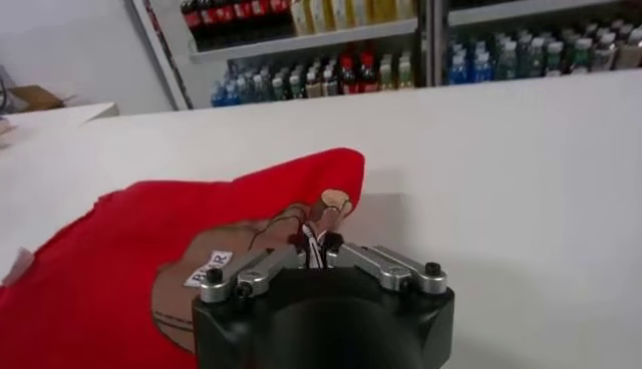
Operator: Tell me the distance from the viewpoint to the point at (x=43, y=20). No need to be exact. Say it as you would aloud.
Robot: two hundred one centimetres
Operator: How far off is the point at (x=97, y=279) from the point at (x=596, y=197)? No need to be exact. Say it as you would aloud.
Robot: forty centimetres
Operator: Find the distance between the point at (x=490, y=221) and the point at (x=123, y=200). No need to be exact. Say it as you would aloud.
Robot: thirty-five centimetres
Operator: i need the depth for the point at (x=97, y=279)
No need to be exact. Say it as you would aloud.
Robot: twenty-seven centimetres
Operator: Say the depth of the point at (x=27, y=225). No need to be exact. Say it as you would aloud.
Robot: thirty-eight centimetres
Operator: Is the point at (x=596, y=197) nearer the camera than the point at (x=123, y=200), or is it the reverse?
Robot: the point at (x=596, y=197)
